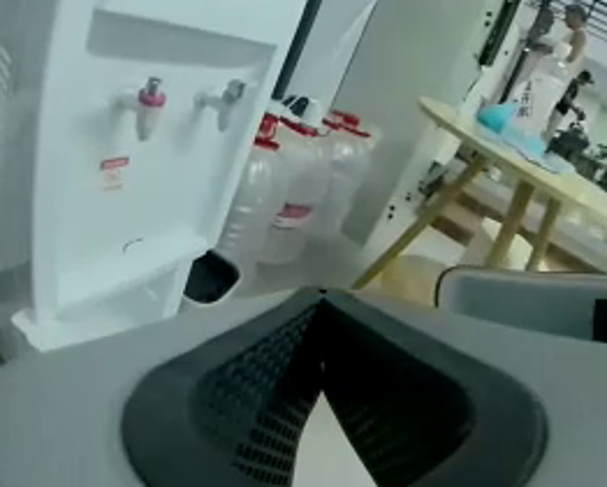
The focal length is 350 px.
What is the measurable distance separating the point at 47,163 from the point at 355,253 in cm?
134.8

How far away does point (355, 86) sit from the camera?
1.35m

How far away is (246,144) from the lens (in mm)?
477

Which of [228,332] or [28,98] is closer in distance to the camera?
[228,332]

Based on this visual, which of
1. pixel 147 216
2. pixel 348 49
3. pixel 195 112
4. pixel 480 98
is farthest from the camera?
pixel 480 98

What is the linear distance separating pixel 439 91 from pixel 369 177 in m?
0.46

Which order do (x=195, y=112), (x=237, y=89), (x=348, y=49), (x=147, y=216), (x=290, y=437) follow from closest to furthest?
(x=290, y=437) < (x=237, y=89) < (x=195, y=112) < (x=147, y=216) < (x=348, y=49)

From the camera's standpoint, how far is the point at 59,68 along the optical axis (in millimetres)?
203

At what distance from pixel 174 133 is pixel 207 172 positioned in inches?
4.10

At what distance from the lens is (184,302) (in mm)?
744

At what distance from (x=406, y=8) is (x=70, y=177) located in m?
1.34

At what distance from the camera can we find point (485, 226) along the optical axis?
117.2cm

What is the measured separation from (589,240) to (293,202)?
2.44 meters

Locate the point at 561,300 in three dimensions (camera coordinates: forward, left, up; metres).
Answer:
(0.097, -0.077, -0.022)

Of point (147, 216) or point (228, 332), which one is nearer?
point (228, 332)

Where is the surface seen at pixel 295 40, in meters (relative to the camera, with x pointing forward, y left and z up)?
(1.377, 0.043, 0.896)

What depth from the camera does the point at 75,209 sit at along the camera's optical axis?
0.34m

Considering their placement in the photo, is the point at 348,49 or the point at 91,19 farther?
the point at 348,49

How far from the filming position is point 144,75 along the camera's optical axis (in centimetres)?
29.9

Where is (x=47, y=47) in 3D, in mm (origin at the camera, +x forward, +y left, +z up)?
(186, 184, 121)

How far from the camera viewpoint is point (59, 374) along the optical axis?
7.2 cm

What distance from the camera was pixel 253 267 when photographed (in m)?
1.11

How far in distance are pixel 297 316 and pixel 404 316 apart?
0.096 ft
